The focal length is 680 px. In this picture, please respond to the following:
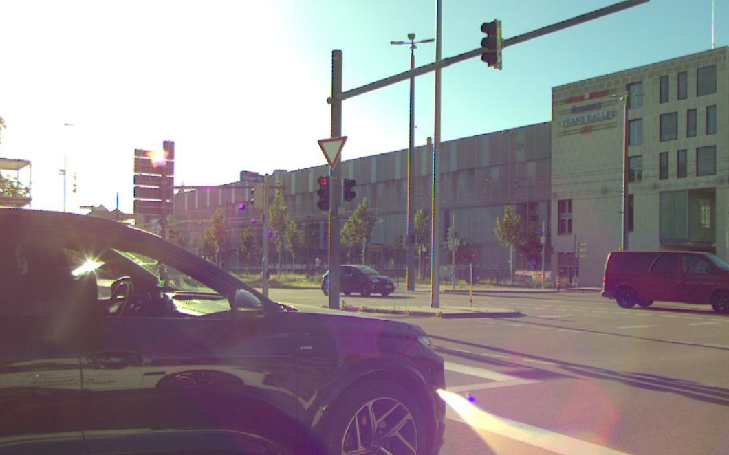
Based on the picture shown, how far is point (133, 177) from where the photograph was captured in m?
31.7

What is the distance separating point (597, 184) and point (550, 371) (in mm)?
66937

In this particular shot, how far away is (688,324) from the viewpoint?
640 inches

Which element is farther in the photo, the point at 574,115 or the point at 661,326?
the point at 574,115

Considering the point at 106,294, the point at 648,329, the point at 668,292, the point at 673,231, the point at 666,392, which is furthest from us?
the point at 673,231

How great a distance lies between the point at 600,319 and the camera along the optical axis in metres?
16.5

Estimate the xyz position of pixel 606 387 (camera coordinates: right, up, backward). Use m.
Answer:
(2.71, -1.76, -7.90)

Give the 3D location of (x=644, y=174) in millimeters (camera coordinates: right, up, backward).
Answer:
(26760, 4873, -68659)

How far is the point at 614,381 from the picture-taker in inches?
327

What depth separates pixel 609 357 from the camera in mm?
10150

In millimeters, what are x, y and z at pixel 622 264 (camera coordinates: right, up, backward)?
(8952, -1275, -24697)

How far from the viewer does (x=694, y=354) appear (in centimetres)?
1082

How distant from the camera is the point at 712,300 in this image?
2288cm

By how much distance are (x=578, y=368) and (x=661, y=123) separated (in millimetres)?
64836

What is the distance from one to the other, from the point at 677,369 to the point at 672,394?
187 cm

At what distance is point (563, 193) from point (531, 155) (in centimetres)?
591

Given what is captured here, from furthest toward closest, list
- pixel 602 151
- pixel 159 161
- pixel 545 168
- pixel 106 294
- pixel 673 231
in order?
1. pixel 545 168
2. pixel 602 151
3. pixel 673 231
4. pixel 159 161
5. pixel 106 294

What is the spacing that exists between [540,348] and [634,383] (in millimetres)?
2760

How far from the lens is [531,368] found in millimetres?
8936

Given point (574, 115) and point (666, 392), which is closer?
point (666, 392)

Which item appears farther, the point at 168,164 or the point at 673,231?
the point at 673,231

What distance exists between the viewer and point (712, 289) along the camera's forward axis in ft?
75.4

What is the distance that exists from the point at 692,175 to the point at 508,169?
2039 centimetres
